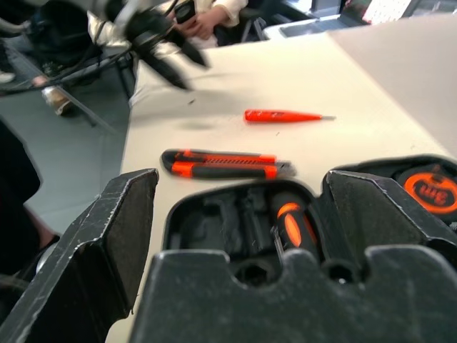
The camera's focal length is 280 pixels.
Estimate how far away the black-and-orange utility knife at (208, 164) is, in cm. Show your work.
True size ≈ 15.5 cm
Endpoints: (162, 161), (294, 170)
Size in the image = √((294 - 162)² + (170 - 161)²) = 132 px
Depth = focal length · true size / size in the image = 280 · 15.5 / 132 = 32.9 cm
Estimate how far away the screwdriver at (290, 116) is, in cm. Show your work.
True size ≈ 11.8 cm
Endpoints: (244, 116), (330, 116)
Size in the image = 330 - 244 = 86 px
Depth = focal length · true size / size in the image = 280 · 11.8 / 86 = 38.4 cm
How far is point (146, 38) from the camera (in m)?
0.360
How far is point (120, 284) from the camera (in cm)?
6.4
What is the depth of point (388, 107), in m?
0.388
